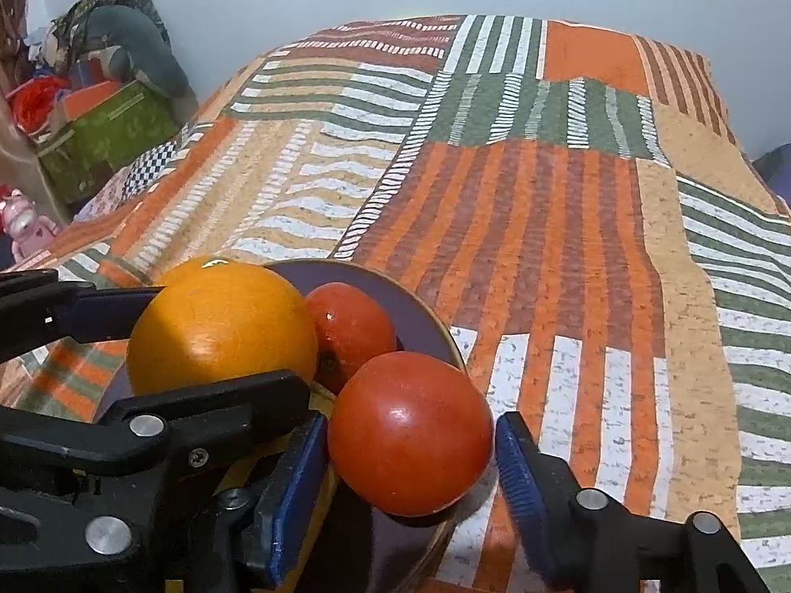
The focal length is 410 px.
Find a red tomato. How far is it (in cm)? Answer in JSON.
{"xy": [411, 429], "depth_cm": 9.8}
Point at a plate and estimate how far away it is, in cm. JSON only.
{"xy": [368, 556], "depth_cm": 11.4}
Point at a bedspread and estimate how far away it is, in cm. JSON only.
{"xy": [556, 181], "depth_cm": 25.0}
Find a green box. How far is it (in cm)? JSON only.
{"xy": [128, 123], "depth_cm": 103.8}
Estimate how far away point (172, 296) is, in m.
0.107
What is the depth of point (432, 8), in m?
0.877
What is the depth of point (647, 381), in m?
0.149
